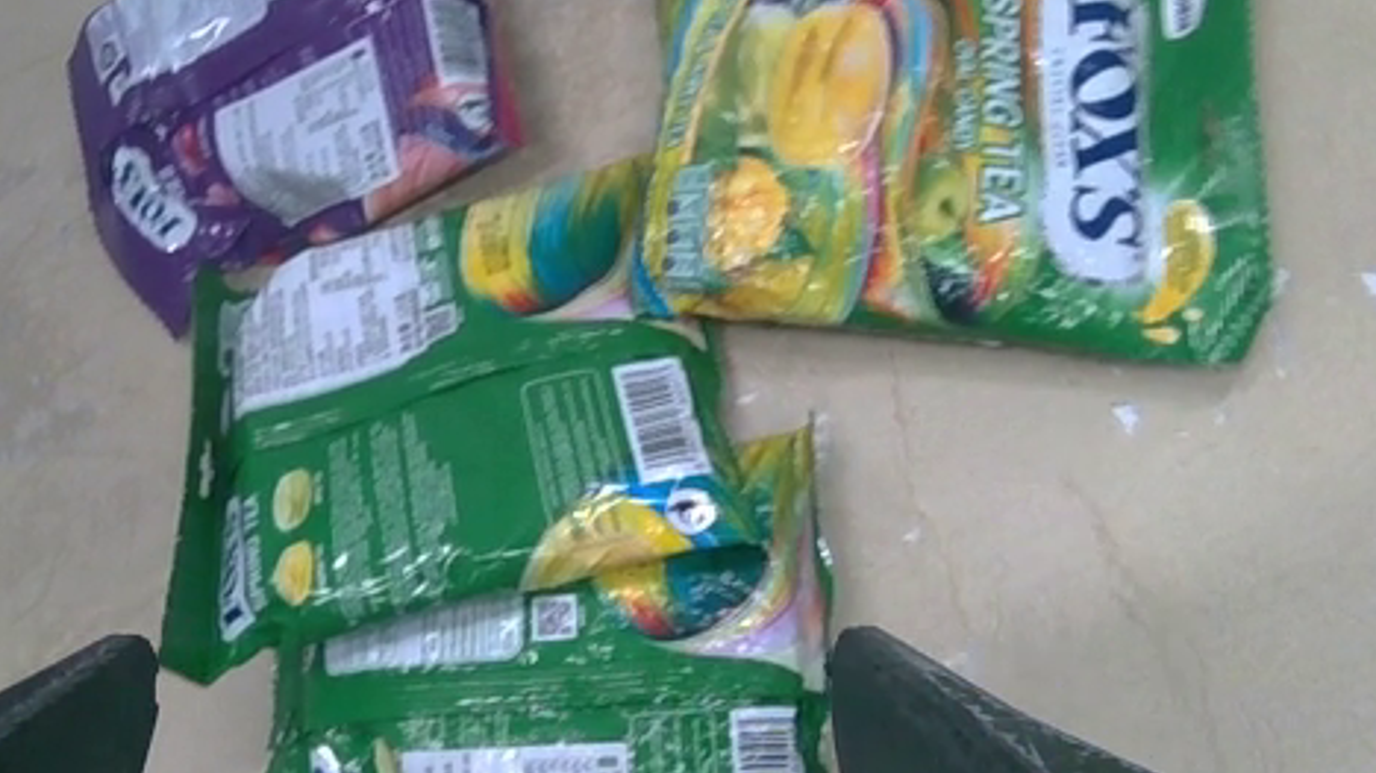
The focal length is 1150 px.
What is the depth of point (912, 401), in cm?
31.8
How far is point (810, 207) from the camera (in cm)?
30.4
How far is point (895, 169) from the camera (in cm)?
30.1
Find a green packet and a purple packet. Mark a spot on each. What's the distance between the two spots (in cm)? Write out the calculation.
Green packet: pixel (980, 136), depth ~ 30.0 cm
Purple packet: pixel (286, 86), depth ~ 36.5 cm
Offset across the image ~ 20.1 cm
Depth offset = 36.5 - 30.0 = 6.5 cm
Total distance = sqrt(offset across the image**2 + depth offset**2) = sqrt(20.1**2 + 6.5**2) = 21.1 cm
